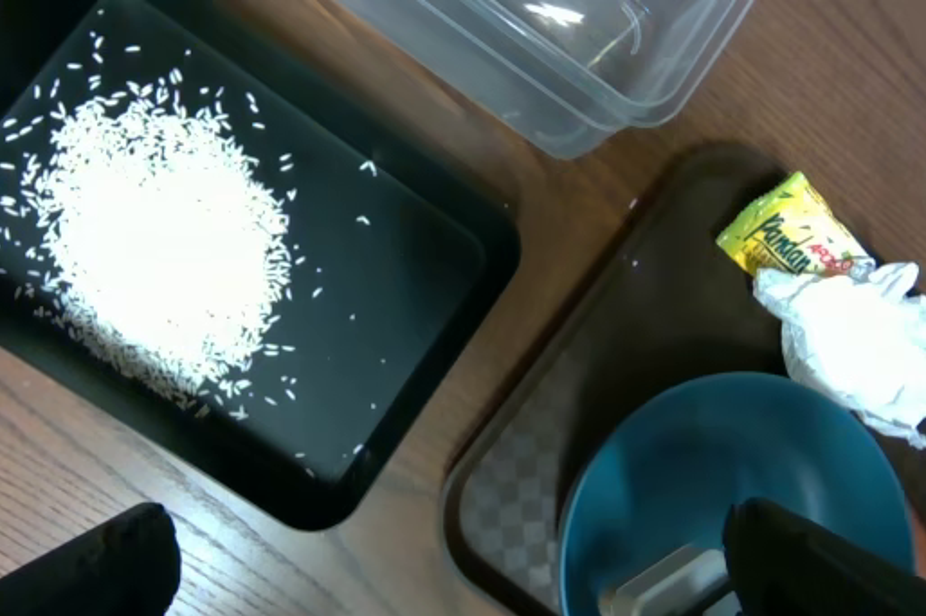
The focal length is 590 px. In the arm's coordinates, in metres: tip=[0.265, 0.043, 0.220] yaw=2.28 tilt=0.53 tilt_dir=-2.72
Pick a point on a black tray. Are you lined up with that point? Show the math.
Black tray: pixel (413, 271)
Where the gripper would land: (375, 405)
Gap right in the picture ~ 0.019 m
Gap up in the picture ~ 0.075 m
Picture right, in the arm's axes = (cos(yaw), sin(yaw)) = (cos(2.28), sin(2.28)) = (-0.651, 0.759)
Picture up, in the arm's axes = (-sin(yaw), cos(yaw)) = (-0.759, -0.651)
Move = gap right * picture right + gap up * picture up = 0.019 * (-0.651, 0.759) + 0.075 * (-0.759, -0.651) = (-0.069, -0.034) m
Target = tip + move = (0.265, 0.043) + (-0.069, -0.034) = (0.196, 0.009) m
Distance to move = sqrt((-0.069)**2 + (-0.034)**2) = 0.077 m
Lined up (within 0.02 m)? 0.077 >= 0.02, so no
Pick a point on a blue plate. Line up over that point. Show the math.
Blue plate: pixel (737, 438)
Where the gripper would land: (375, 405)
Gap right in the picture ~ 0.211 m
Gap up in the picture ~ -0.019 m
Picture right, in the arm's axes = (cos(yaw), sin(yaw)) = (cos(2.28), sin(2.28)) = (-0.651, 0.759)
Picture up, in the arm's axes = (-sin(yaw), cos(yaw)) = (-0.759, -0.651)
Move = gap right * picture right + gap up * picture up = 0.211 * (-0.651, 0.759) + (-0.019) * (-0.759, -0.651) = (-0.123, 0.173) m
Target = tip + move = (0.265, 0.043) + (-0.123, 0.173) = (0.142, 0.216) m
Distance to move = sqrt((-0.123)**2 + 0.173**2) = 0.212 m
Lined up before the move (within 0.02 m)? 0.212 >= 0.02, so no
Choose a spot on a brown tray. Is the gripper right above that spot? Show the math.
Brown tray: pixel (669, 325)
Where the gripper would land: (375, 405)
Gap right in the picture ~ 0.171 m
Gap up in the picture ~ 0.047 m
Picture right, in the arm's axes = (cos(yaw), sin(yaw)) = (cos(2.28), sin(2.28)) = (-0.651, 0.759)
Picture up, in the arm's axes = (-sin(yaw), cos(yaw)) = (-0.759, -0.651)
Move = gap right * picture right + gap up * picture up = 0.171 * (-0.651, 0.759) + 0.047 * (-0.759, -0.651) = (-0.147, 0.099) m
Target = tip + move = (0.265, 0.043) + (-0.147, 0.099) = (0.118, 0.142) m
Distance to move = sqrt((-0.147)**2 + 0.099**2) = 0.177 m
Lined up (within 0.02 m)? 0.177 >= 0.02, so no
